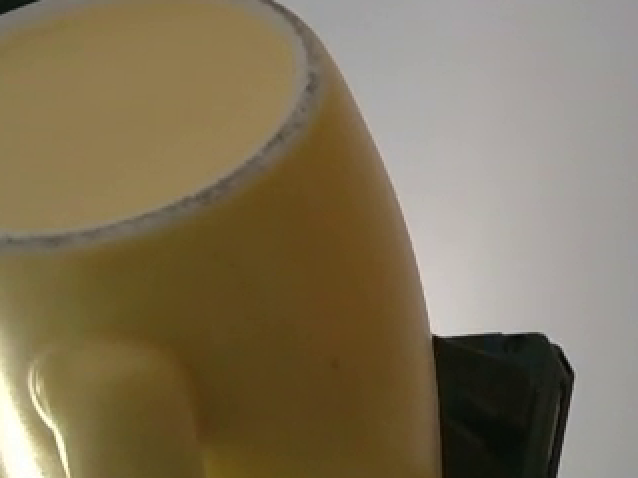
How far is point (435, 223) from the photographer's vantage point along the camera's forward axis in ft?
2.482

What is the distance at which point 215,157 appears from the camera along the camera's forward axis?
0.092 metres

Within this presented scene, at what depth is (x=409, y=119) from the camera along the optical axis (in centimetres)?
74.7

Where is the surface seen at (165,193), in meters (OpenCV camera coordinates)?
(-0.017, -0.005, 0.089)

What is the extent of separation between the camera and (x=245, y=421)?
0.329 ft

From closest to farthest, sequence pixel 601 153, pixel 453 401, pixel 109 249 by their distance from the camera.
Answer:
pixel 109 249, pixel 453 401, pixel 601 153

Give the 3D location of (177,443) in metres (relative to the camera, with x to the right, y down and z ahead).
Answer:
(-0.016, 0.023, 0.092)

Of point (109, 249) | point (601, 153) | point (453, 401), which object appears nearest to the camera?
point (109, 249)

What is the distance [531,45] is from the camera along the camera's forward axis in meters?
0.665

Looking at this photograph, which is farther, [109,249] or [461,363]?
[461,363]

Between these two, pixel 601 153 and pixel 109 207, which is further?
pixel 601 153

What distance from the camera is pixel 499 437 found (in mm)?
212

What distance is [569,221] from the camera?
26.74 inches

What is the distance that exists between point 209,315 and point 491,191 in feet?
2.128

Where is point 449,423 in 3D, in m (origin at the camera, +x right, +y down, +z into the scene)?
(0.035, 0.050, 0.209)

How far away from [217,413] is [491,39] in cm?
64.1

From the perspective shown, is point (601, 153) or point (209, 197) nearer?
point (209, 197)

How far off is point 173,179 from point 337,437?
4.4 cm

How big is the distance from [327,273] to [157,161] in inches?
0.95

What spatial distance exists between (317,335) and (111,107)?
0.124 ft

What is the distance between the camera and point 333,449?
0.364 feet

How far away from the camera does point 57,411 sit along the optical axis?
0.092 m
